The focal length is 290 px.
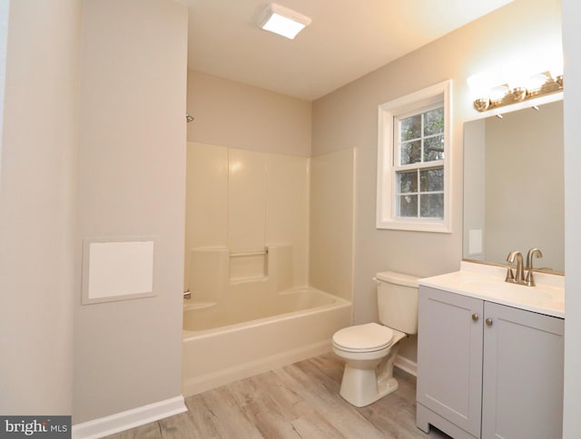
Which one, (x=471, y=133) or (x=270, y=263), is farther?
(x=270, y=263)

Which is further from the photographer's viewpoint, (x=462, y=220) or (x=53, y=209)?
(x=462, y=220)

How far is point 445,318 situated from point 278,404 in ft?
3.97

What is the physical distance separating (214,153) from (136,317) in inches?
66.8

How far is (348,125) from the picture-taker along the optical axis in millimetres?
2967

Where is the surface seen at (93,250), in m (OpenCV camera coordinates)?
(-1.11, 0.18, 1.65)

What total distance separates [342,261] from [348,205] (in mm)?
581

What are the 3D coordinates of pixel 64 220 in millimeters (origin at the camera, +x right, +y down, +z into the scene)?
(-1035, 6, 1339)

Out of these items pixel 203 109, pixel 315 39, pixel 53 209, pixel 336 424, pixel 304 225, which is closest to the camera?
pixel 53 209

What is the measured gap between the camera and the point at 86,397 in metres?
1.63

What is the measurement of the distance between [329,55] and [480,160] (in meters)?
1.44

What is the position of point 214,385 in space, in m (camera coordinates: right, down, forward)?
(-0.55, 1.21, 2.12)

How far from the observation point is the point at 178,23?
186 cm

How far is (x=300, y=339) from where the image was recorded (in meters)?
2.54

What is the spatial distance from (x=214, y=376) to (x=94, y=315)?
3.11 ft

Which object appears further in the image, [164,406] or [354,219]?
[354,219]

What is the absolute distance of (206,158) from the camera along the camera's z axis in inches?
112

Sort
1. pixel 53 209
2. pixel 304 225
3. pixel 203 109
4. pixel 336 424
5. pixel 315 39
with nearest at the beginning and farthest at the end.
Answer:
pixel 53 209
pixel 336 424
pixel 315 39
pixel 203 109
pixel 304 225

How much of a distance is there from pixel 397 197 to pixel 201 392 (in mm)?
2207

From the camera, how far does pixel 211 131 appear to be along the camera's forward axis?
289 cm

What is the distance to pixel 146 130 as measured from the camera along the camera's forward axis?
1.77 metres

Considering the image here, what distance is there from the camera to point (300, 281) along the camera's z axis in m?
3.44

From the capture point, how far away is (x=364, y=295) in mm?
2764
